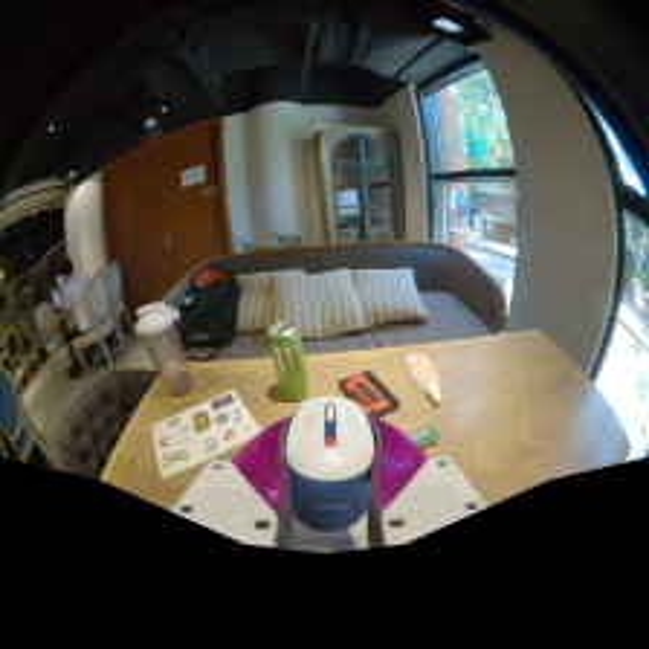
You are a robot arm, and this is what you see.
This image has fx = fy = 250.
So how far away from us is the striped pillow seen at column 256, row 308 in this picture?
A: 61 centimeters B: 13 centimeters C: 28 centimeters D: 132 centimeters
D: 132 centimeters
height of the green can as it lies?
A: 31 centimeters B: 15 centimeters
B: 15 centimeters
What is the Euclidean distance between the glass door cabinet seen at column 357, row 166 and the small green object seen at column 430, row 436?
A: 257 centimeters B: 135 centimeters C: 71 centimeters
A: 257 centimeters
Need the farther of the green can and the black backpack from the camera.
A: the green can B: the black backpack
B: the black backpack
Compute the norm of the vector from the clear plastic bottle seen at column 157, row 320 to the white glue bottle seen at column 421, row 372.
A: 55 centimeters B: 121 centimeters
A: 55 centimeters
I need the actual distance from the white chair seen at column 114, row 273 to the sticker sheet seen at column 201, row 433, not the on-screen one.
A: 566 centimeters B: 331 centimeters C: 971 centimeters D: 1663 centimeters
B: 331 centimeters
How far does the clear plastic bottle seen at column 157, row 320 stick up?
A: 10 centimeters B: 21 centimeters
B: 21 centimeters
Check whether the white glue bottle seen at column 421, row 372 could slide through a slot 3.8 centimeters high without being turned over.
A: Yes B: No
A: Yes
